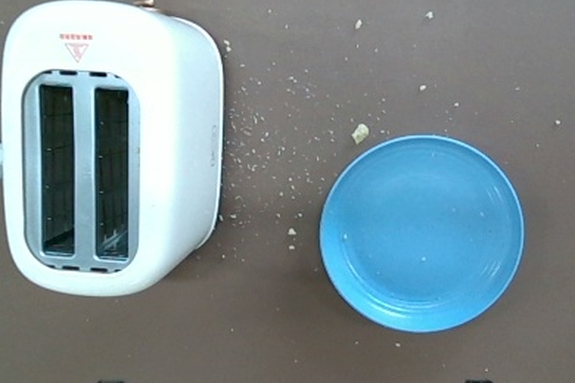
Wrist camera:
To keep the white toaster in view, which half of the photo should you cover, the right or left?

right

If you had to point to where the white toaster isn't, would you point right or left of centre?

right

